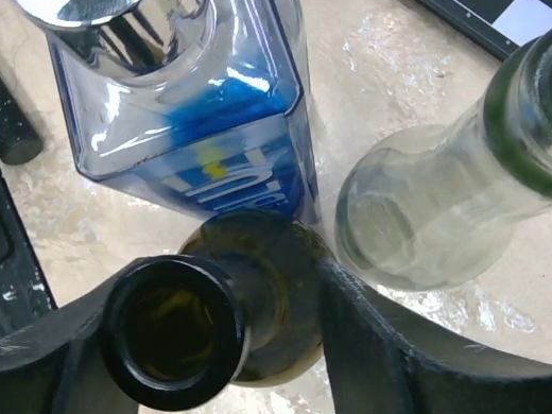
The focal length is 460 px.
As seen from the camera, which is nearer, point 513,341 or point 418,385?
point 418,385

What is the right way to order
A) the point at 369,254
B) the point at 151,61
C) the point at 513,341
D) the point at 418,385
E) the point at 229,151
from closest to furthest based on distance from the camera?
1. the point at 418,385
2. the point at 151,61
3. the point at 229,151
4. the point at 369,254
5. the point at 513,341

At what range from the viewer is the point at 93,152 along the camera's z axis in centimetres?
11.0

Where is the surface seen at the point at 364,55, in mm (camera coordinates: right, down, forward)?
(73, -125, 390)

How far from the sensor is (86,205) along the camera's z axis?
0.401 metres

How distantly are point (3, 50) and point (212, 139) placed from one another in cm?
42.9

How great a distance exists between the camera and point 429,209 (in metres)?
0.156

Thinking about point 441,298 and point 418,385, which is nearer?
point 418,385

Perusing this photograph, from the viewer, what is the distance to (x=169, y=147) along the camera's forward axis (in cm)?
11.1

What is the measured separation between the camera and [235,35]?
105 millimetres

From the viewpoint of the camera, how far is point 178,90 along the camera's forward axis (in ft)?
0.345

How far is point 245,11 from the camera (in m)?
0.107

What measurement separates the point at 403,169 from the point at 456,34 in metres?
0.264

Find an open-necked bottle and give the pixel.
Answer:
(461, 205)

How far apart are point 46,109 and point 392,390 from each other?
43.3 centimetres

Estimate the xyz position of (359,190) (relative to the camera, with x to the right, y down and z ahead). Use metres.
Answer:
(0.036, -0.007, 0.209)

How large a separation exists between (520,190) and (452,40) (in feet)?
1.098

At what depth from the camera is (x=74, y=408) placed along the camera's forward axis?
0.241 feet
